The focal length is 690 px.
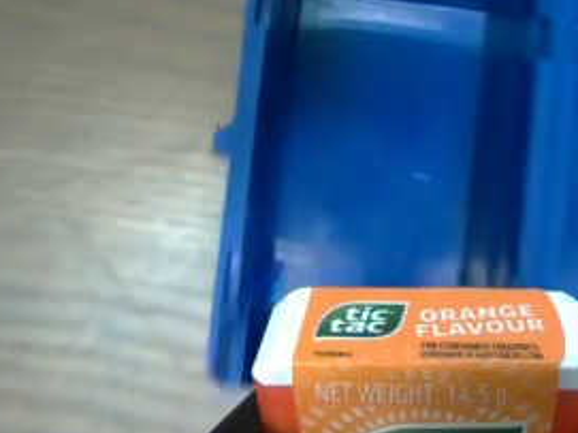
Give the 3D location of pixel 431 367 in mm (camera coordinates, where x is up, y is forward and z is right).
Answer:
(-16, 71, 15)

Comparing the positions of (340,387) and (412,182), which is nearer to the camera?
(340,387)

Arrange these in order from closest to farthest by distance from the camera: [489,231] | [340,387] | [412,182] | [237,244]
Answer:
[340,387] → [237,244] → [489,231] → [412,182]

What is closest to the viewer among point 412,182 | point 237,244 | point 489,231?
point 237,244

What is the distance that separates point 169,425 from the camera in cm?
29.7

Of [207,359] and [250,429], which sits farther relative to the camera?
[207,359]

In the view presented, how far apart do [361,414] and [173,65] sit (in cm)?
24.0

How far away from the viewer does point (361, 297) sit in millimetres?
81

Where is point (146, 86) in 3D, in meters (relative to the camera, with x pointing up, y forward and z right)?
(0.054, 0.295, -0.057)

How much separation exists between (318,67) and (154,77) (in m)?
0.068

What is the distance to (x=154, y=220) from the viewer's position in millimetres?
296

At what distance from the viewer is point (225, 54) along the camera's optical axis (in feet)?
0.959

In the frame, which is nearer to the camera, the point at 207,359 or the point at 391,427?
the point at 391,427

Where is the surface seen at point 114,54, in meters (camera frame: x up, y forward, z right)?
(0.067, 0.296, -0.070)

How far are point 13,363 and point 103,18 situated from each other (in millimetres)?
143

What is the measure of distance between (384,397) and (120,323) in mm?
237

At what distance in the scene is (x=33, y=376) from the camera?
30.0cm

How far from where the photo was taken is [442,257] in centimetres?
28.0

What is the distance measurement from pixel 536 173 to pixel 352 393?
14.3 centimetres

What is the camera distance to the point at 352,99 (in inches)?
11.08

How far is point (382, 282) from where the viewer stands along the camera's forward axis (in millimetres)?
282

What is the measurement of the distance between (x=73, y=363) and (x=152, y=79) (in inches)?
4.67

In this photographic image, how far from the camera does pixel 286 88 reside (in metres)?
0.268
